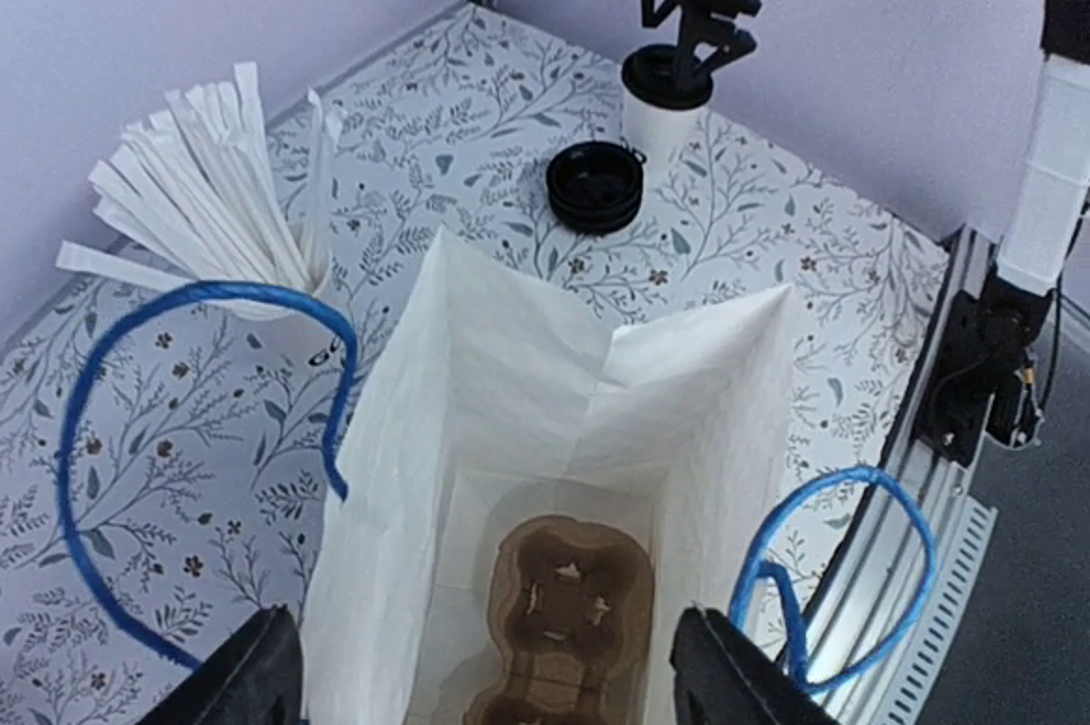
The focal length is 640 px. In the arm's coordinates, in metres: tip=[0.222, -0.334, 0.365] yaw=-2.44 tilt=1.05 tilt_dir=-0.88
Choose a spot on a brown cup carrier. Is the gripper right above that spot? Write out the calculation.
Brown cup carrier: at (573, 583)
Going straight down, the gripper lands at: (484, 690)
Error right in the picture ~ 0.059 m
Error up in the picture ~ 0.072 m
Picture right, in the arm's axes = (cos(yaw), sin(yaw)) = (cos(-2.44), sin(-2.44)) = (-0.764, -0.645)
Picture up, in the arm's axes = (-sin(yaw), cos(yaw)) = (0.645, -0.764)
Move = error right * picture right + error up * picture up = 0.059 * (-0.764, -0.645) + 0.072 * (0.645, -0.764) = (0.001, -0.093) m
Target = tip + move = (0.222, -0.334) + (0.001, -0.093) = (0.223, -0.427) m
Length of the move = sqrt(0.001**2 + (-0.093)**2) = 0.093 m
Lined up (within 0.02 m)? 0.093 >= 0.02, so no
